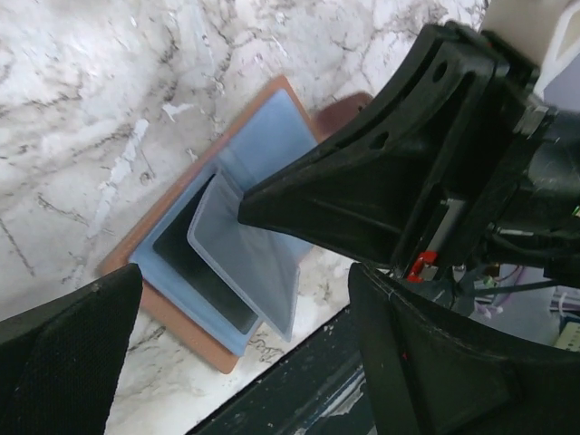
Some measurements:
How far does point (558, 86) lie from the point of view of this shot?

Looks like 63.7 cm.

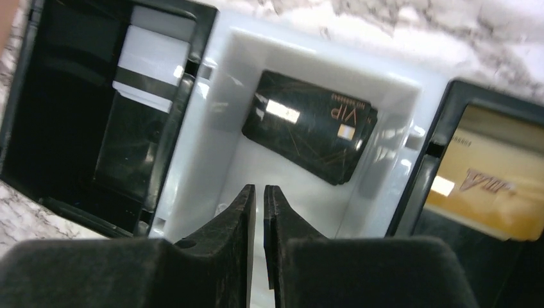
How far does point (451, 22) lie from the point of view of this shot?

Looks like 19.5 cm.

